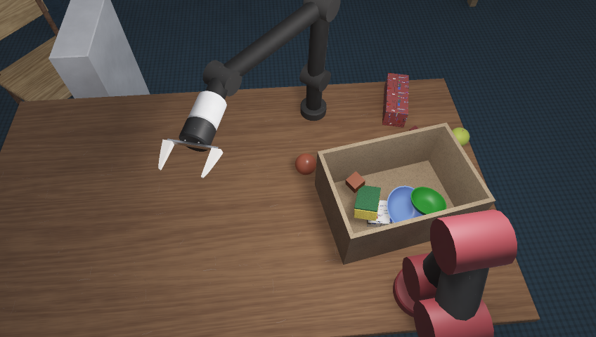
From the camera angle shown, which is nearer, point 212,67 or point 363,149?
point 212,67

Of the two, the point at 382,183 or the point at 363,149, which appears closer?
the point at 363,149

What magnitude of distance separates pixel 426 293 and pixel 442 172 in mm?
439

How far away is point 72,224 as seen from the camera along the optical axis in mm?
1138

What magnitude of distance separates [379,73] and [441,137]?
1.71 meters

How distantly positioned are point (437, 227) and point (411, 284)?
24.1cm

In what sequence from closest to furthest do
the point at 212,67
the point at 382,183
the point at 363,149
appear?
the point at 212,67, the point at 363,149, the point at 382,183

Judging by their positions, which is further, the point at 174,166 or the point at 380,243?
the point at 174,166

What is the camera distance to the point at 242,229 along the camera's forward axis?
3.722ft

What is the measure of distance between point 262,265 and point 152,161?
491mm

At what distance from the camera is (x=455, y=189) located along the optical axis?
115.0 cm

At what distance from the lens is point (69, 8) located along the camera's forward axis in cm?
170.9

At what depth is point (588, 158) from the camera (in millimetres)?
2387

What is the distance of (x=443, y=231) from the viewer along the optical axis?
71.7 centimetres

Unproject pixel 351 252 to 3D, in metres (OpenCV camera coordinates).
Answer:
(0.133, 0.211, 1.014)

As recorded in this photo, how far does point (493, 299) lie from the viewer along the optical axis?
3.388 ft

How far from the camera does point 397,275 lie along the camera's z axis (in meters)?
1.03

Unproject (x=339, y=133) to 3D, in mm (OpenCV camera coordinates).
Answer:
(137, -117, 1328)

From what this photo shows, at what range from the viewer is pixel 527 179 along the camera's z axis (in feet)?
7.55

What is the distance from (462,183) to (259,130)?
0.64 metres

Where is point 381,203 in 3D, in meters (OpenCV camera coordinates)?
(0.239, 0.099, 1.150)

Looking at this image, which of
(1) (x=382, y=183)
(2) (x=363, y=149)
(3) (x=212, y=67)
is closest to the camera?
(3) (x=212, y=67)

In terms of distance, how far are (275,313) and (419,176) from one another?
1.931 ft
